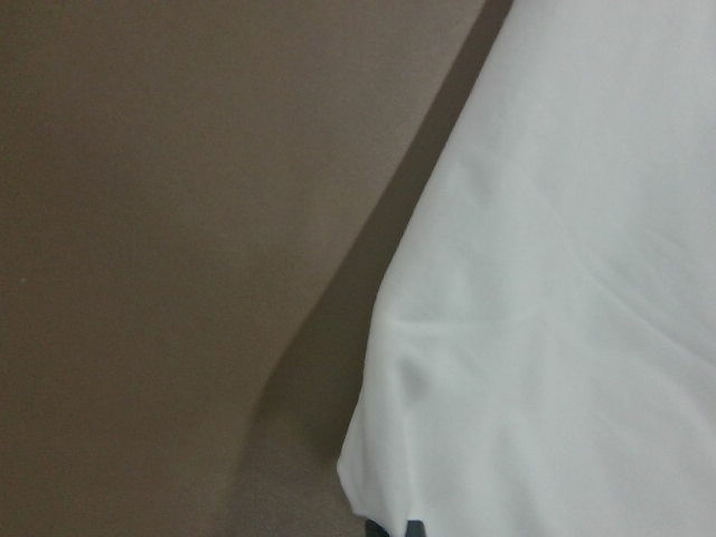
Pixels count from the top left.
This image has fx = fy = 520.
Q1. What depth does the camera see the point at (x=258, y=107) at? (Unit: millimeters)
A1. 169mm

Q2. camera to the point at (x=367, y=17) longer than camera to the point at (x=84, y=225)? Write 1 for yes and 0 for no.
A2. 1

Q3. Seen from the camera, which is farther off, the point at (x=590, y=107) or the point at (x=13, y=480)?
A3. the point at (x=590, y=107)

